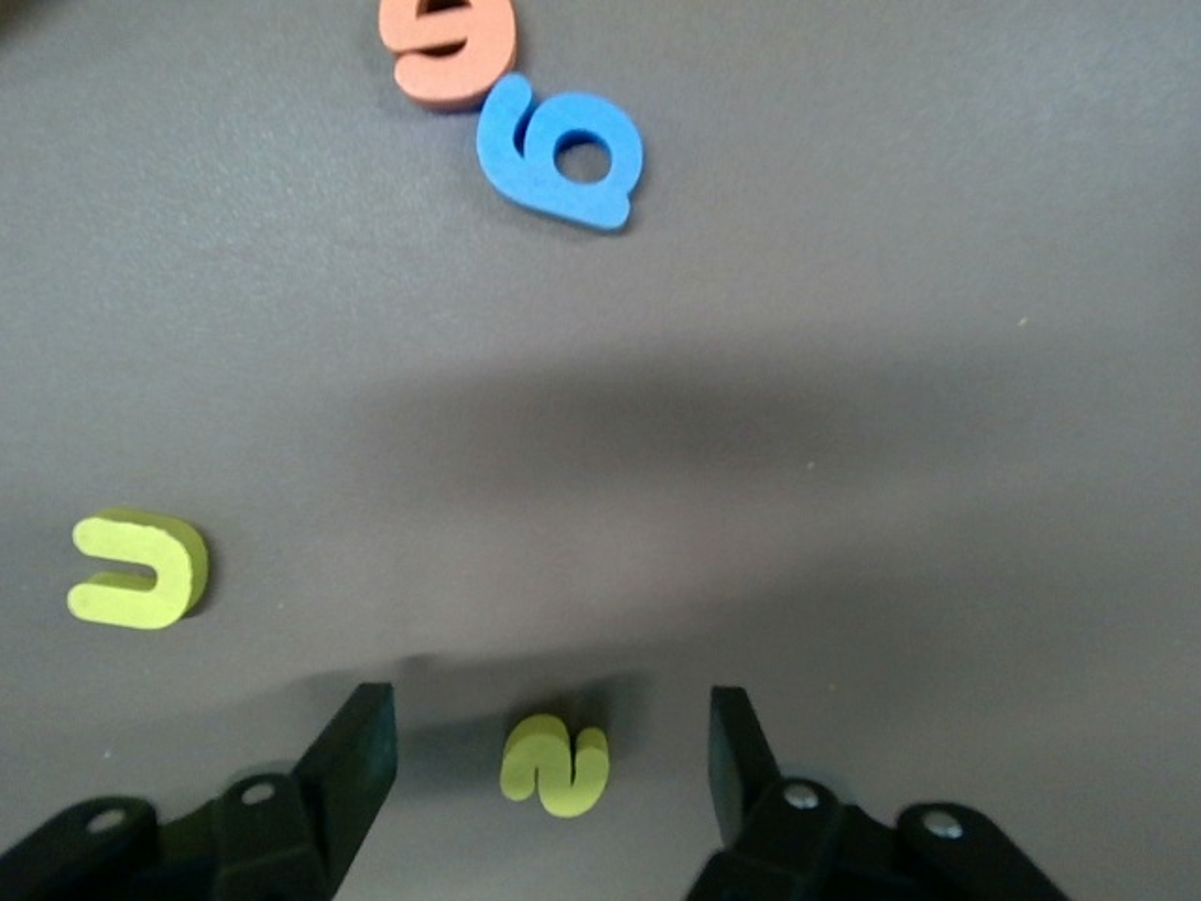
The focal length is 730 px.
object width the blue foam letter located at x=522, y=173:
2.3 centimeters
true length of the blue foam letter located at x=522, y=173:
3.3 centimeters
